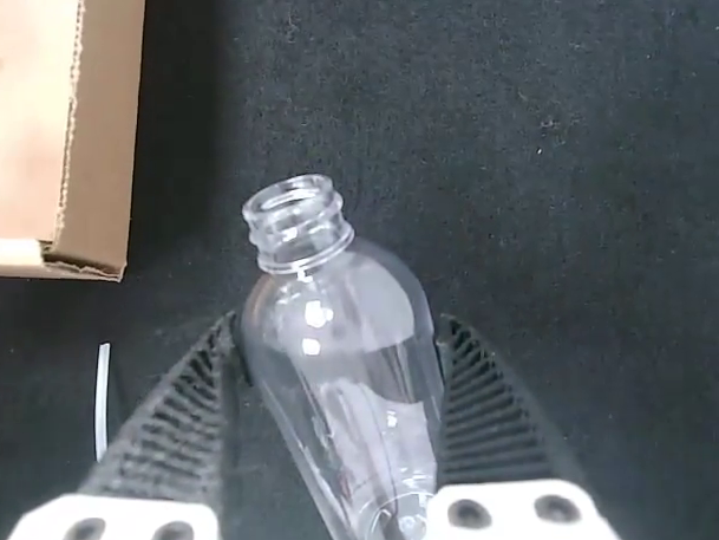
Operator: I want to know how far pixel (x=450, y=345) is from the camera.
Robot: 12 cm
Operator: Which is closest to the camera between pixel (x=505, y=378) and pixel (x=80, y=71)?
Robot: pixel (x=505, y=378)
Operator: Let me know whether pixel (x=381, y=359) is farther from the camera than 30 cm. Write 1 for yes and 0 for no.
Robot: 0
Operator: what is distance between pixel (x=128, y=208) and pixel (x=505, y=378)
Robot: 13 cm
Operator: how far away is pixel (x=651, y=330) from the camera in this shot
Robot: 18 cm
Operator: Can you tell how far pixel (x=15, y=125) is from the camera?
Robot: 19 cm
